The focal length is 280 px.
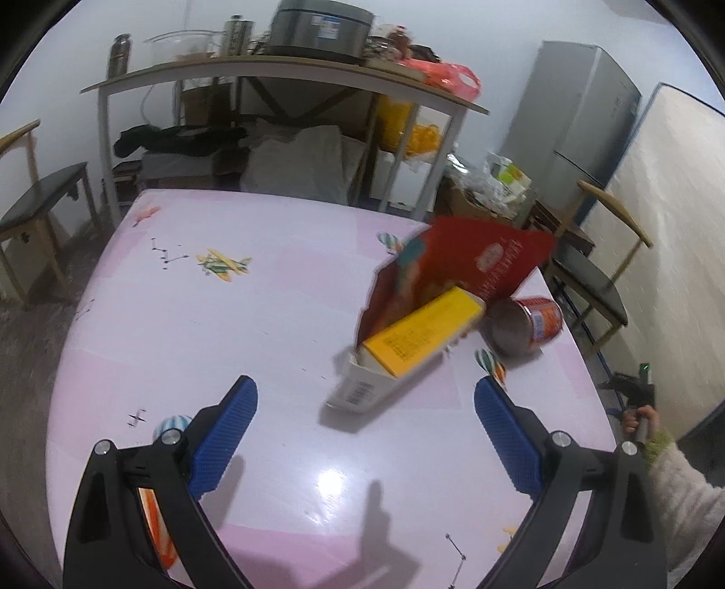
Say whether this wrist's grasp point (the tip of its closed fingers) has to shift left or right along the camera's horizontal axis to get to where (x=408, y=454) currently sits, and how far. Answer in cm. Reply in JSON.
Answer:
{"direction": "right", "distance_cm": 3.6}

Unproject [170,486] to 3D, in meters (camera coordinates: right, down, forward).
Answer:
(-0.047, 0.044, 0.045)

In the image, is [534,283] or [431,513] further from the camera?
[534,283]

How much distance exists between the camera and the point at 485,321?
32.0cm

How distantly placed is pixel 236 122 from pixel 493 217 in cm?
154.0

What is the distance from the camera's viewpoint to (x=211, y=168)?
2.465 feet

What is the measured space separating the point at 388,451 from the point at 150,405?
0.185 metres

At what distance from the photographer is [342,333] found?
0.256 metres

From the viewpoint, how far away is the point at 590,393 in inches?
10.93

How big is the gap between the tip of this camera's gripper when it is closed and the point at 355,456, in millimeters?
88

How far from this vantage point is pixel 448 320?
0.199 m

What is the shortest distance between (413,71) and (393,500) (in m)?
0.785

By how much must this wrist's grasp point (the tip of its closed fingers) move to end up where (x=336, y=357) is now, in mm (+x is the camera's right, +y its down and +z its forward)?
(-21, 10, 105)

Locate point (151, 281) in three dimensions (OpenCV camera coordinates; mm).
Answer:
(-224, -25, 234)

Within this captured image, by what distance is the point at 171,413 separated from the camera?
158 mm

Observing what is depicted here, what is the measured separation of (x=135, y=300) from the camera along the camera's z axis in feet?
0.696

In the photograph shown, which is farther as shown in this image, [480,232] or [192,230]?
[192,230]

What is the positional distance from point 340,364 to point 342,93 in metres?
1.503

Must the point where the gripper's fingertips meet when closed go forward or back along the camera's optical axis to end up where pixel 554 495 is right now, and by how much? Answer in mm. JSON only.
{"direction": "back", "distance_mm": 88}

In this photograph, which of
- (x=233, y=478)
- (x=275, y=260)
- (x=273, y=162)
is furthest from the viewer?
(x=273, y=162)

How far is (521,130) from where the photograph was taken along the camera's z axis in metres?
1.433

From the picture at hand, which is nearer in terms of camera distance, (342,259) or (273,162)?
(342,259)

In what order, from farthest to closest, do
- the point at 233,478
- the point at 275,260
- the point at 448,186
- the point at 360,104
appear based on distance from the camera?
1. the point at 448,186
2. the point at 360,104
3. the point at 275,260
4. the point at 233,478

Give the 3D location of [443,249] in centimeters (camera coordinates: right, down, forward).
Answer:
(6.0, -4.1, 19.7)

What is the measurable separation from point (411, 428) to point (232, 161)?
1.040 m

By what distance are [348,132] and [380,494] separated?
1.467m

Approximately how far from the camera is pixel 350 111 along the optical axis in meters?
1.237
